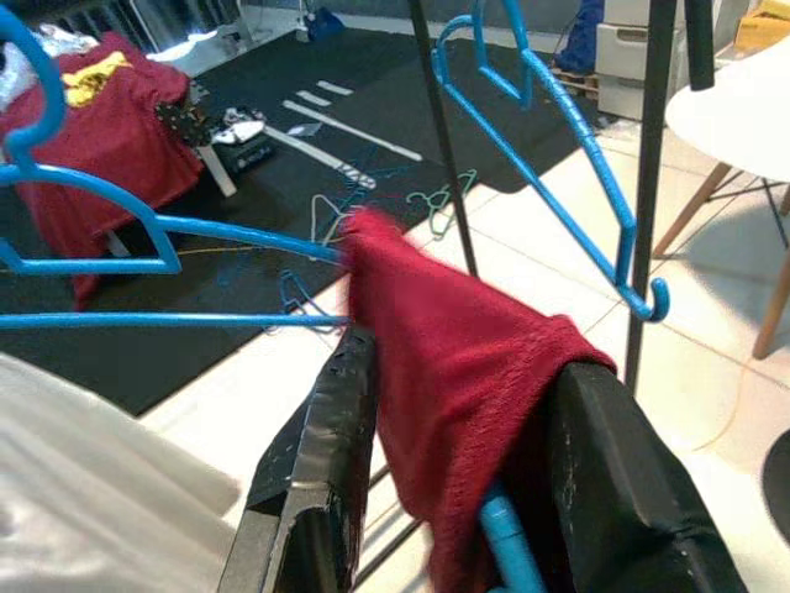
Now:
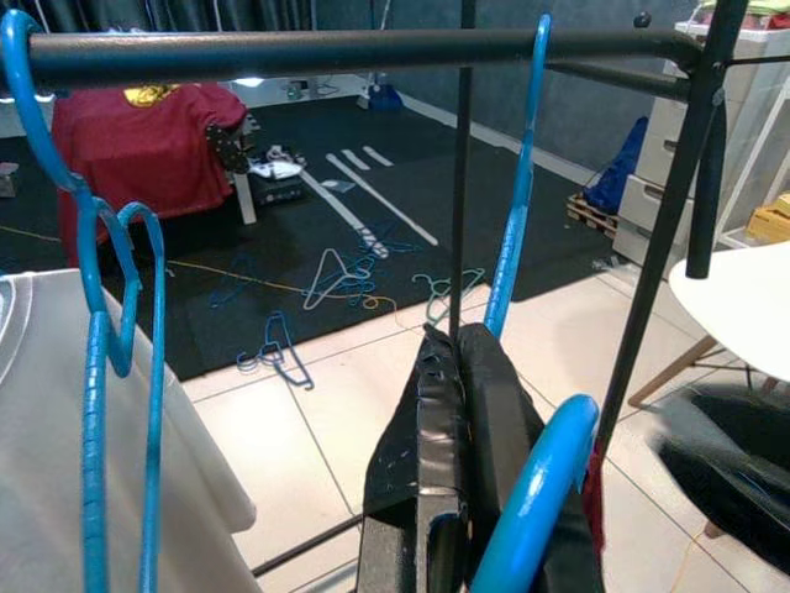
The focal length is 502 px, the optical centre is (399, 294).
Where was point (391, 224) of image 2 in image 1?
[370, 152]
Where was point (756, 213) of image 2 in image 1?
[742, 22]
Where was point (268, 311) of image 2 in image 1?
[277, 273]
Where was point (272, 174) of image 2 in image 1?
[236, 139]
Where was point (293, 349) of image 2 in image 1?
[312, 301]
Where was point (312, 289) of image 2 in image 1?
[313, 239]
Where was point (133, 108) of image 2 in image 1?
[75, 109]
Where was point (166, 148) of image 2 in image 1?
[122, 142]
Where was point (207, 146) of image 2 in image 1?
[163, 126]
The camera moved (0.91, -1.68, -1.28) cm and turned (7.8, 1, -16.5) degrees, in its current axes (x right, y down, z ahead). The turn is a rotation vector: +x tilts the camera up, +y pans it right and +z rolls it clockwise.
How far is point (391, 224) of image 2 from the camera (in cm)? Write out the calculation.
In image 1: (370, 152)
Lens distortion: small
Without the rotation = (370, 152) rotated by (-7.8, -1, 16.5) degrees = (393, 219)
Parallax in y = 219 − 224 = -5 px, too small to triangulate
Estimated depth ≈ 183.1 cm
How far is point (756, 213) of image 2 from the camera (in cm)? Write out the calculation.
In image 1: (742, 22)
Lens distortion: small
Without the rotation = (742, 22) rotated by (-7.8, -1, 16.5) degrees = (763, 205)
Parallax in y = 205 − 213 = -8 px, too small to triangulate
Estimated depth ≈ 153.0 cm
